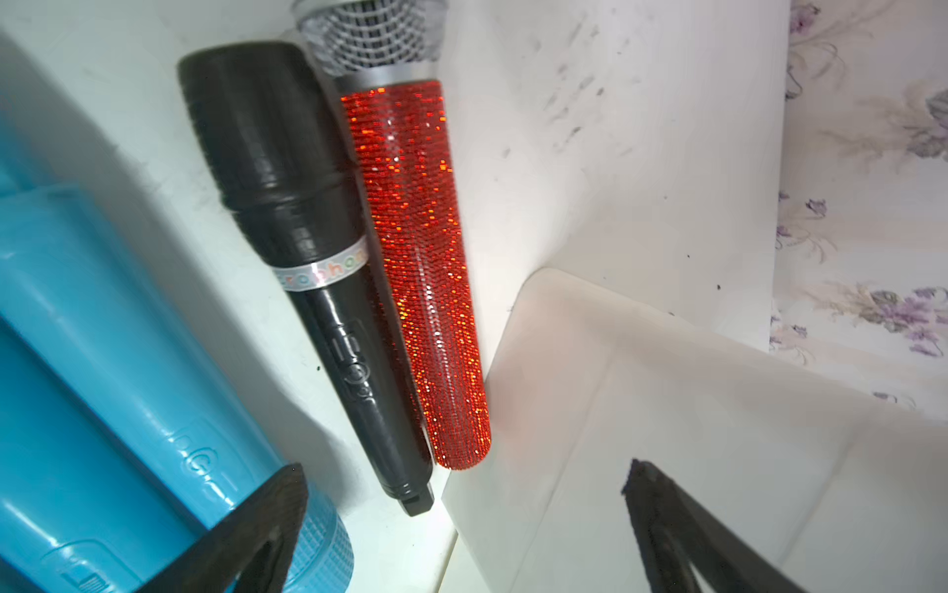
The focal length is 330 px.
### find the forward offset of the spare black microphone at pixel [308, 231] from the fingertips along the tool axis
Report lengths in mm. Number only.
45

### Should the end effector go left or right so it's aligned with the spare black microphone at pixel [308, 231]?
left

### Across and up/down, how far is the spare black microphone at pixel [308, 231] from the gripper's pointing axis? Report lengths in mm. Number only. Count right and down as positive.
-53, -55

